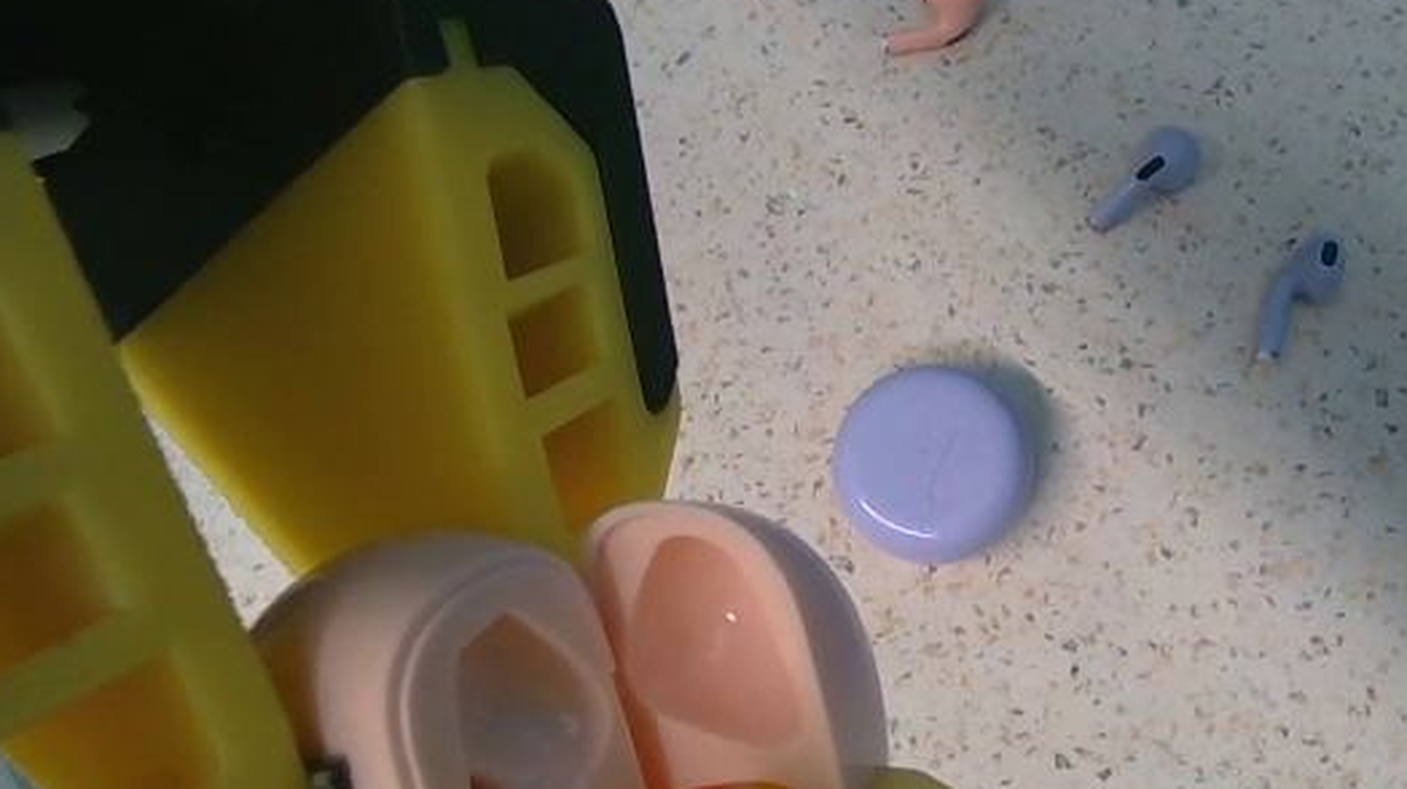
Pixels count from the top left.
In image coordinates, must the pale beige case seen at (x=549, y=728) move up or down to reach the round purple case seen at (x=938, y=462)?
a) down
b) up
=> b
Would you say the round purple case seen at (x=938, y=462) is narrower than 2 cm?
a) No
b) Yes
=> a
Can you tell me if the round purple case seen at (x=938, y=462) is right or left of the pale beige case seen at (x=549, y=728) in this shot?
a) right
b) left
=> a
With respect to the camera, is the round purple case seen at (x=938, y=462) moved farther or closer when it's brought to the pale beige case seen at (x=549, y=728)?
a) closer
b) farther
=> a
